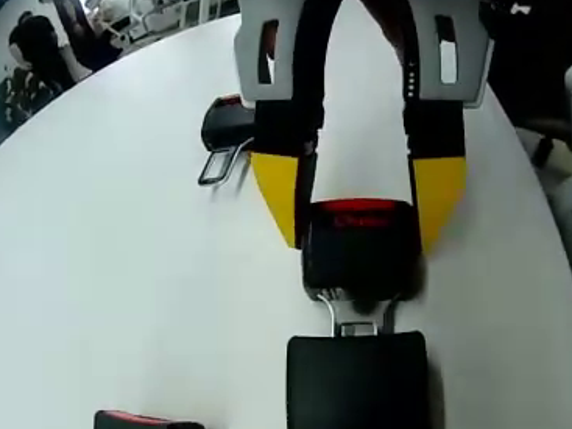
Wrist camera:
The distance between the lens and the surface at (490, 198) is 163 mm.
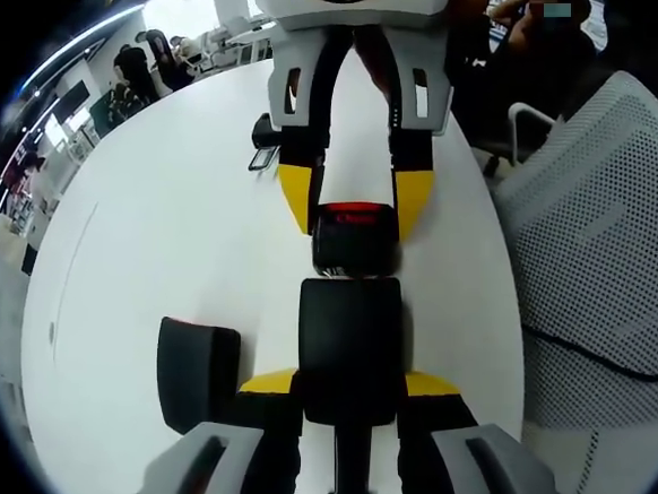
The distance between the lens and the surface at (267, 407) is 67 mm.
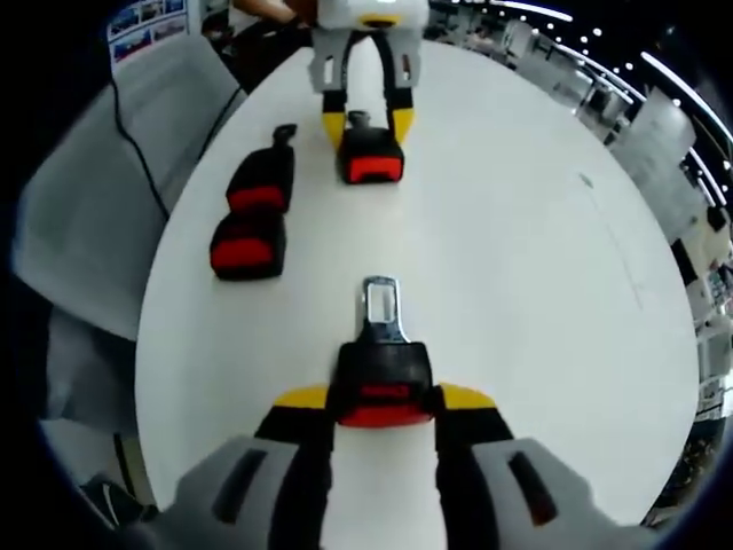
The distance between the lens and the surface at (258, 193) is 156 mm.
